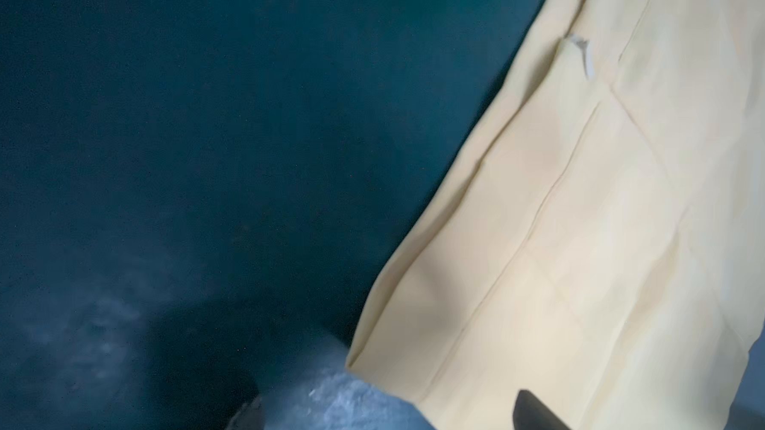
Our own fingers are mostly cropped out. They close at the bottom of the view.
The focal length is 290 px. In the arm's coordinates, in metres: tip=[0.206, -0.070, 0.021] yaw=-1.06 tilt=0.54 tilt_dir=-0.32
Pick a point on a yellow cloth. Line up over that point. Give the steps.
Yellow cloth: pixel (581, 271)
Spot straight below the gripper: (364, 381)
Error right in the image ≈ 0.126 m
Error up in the image ≈ 0.032 m
Image right, in the arm's axes = (cos(yaw), sin(yaw)) = (cos(-1.06), sin(-1.06)) = (0.489, -0.872)
Image up, in the arm's axes = (-sin(yaw), cos(yaw)) = (0.872, 0.489)
Move = error right × image right + error up × image up = 0.126 × (0.489, -0.872) + 0.032 × (0.872, 0.489) = (0.090, -0.094) m
Goal = tip + move = (0.206, -0.070) + (0.090, -0.094) = (0.296, -0.164) m
Distance to move = √(0.090² + (-0.094)²) = 0.130 m
Lined up to begin with (within 0.02 m)? 0.130 ≥ 0.02, so no
